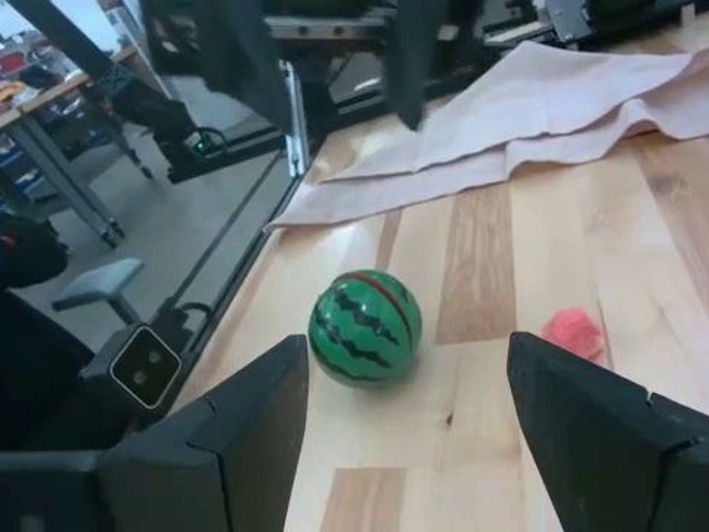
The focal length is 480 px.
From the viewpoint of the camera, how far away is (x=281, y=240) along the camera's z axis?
1.502 feet

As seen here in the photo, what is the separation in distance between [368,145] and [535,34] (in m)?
0.244

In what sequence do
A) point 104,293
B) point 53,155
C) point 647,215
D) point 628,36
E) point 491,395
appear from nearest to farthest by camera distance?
point 491,395
point 647,215
point 628,36
point 104,293
point 53,155

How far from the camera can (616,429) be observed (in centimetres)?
6.7

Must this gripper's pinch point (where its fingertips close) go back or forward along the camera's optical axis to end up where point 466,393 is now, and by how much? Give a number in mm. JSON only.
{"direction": "forward", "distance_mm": 132}

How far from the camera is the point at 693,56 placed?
1.161 ft

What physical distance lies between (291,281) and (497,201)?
0.173 meters

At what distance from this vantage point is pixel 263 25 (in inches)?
8.66

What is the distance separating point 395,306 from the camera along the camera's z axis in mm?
243

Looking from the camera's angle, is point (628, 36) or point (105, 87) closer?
point (628, 36)

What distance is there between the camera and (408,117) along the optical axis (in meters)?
0.242

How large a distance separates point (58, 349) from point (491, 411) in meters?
0.806

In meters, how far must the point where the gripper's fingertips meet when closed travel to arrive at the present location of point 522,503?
0.124

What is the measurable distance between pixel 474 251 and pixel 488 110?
0.707 ft

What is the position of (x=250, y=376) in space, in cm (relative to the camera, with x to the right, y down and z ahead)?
(-1.8, 1.9, 8.2)

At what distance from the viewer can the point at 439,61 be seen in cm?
30.5

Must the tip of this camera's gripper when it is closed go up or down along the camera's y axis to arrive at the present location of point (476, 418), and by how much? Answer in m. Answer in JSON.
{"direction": "down", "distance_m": 0.054}

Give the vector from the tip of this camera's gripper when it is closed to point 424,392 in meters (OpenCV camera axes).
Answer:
(0.025, 0.048, 0.143)

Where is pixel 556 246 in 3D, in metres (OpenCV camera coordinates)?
(0.126, -0.012, 0.297)

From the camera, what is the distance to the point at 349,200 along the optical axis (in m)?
0.449

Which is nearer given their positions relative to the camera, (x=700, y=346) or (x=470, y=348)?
(x=700, y=346)

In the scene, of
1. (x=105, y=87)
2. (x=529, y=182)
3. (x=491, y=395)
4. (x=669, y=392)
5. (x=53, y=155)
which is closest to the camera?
(x=669, y=392)

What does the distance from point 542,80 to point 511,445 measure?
1.282ft

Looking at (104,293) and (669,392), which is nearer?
(669,392)

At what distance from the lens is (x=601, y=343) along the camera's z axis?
22.8 centimetres

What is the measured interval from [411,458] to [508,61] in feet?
1.466

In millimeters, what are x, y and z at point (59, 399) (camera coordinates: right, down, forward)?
(-476, 216, 775)
